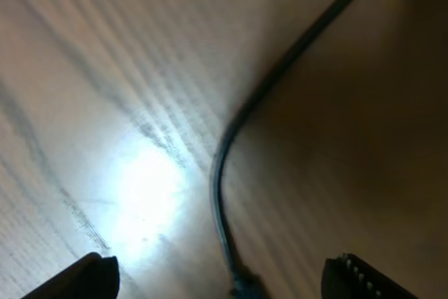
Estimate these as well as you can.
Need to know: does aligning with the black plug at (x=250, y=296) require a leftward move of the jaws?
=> no
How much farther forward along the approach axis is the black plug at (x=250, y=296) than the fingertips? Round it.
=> It's 2 in.
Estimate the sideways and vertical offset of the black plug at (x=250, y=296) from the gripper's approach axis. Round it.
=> You'd move 1 in to the right and 3 in down.
